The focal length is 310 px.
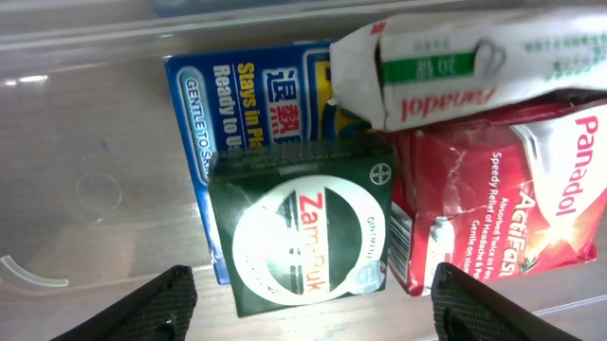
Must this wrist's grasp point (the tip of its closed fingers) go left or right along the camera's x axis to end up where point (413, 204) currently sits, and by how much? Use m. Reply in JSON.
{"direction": "right", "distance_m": 0.038}

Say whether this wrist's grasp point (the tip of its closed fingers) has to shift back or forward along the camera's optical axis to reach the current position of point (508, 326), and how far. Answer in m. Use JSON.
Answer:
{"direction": "back", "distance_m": 0.035}

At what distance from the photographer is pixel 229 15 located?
131mm

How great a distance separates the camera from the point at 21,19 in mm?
121

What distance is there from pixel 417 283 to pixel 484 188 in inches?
1.75

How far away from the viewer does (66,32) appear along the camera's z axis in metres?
0.124

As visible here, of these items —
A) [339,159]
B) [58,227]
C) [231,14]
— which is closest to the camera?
[339,159]

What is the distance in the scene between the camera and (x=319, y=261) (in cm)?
11.2

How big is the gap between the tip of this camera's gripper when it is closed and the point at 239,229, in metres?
0.026

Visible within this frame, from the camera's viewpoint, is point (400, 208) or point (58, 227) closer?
point (400, 208)

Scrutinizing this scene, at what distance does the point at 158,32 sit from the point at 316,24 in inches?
2.66

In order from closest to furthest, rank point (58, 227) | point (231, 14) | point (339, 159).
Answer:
point (339, 159)
point (231, 14)
point (58, 227)

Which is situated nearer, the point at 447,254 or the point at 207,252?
the point at 447,254

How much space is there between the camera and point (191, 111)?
4.40 inches

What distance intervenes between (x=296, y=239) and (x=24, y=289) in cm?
16.0

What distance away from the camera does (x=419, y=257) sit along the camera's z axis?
0.112 m

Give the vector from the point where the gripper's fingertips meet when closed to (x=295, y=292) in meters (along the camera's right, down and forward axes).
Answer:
(-0.003, 0.012, 0.021)

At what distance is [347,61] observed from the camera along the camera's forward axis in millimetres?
99

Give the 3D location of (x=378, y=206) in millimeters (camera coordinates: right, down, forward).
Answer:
(25, 12, 108)

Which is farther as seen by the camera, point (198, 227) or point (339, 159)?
point (198, 227)

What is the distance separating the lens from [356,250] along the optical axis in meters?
0.114

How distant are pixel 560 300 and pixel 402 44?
25.3 centimetres

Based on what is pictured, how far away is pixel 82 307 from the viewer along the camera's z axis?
170 mm

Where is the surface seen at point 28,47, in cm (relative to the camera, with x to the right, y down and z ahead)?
(-11.3, -5.0, 12.4)

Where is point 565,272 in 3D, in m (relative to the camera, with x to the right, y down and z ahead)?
(0.185, 0.072, 0.217)

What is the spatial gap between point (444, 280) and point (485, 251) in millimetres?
35

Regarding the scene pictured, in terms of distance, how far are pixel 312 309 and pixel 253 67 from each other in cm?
15.2
